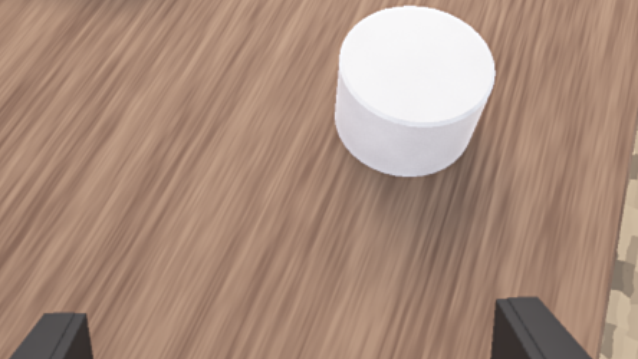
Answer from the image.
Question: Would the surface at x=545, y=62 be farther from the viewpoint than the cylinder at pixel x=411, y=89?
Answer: yes

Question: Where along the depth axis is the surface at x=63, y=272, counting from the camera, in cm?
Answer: 25.2 cm

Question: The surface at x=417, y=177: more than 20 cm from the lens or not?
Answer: yes

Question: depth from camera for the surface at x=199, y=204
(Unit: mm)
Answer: 268 mm

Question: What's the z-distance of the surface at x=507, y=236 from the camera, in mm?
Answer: 266 mm

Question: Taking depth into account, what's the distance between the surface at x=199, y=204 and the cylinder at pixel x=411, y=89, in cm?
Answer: 10.1 cm

